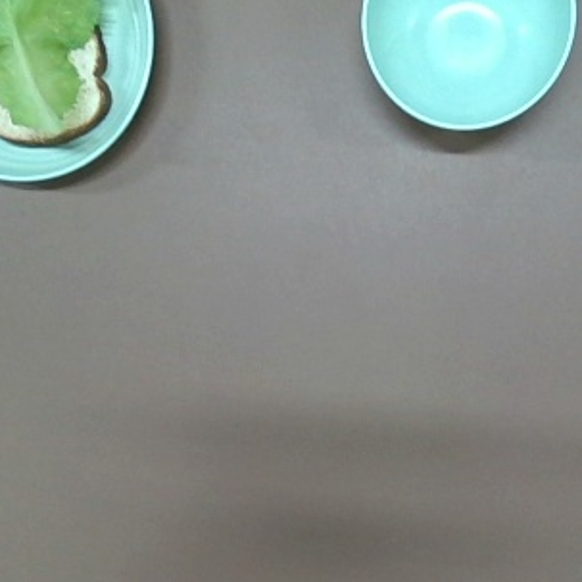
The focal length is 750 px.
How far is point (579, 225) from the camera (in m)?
0.540
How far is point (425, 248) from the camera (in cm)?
55.0
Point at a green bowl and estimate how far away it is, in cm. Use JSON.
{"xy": [467, 24], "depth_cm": 51.2}
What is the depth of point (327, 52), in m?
0.530
